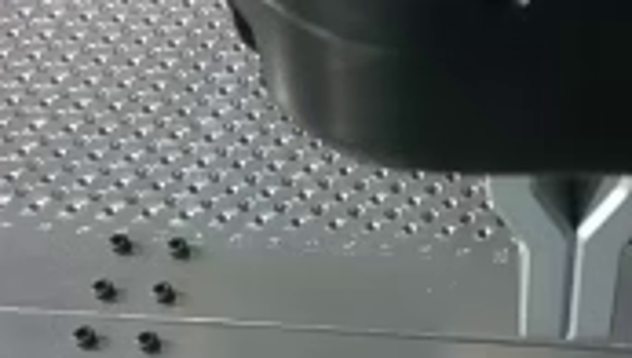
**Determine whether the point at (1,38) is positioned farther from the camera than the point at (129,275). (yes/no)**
yes

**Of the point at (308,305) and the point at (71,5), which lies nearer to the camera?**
That's the point at (308,305).

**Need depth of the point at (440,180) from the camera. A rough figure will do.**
About 61 cm from the camera.

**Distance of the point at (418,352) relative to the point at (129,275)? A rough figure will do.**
That's roughly 15 cm.

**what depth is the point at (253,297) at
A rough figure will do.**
I'd estimate 56 cm.

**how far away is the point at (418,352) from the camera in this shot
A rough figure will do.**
53 cm.

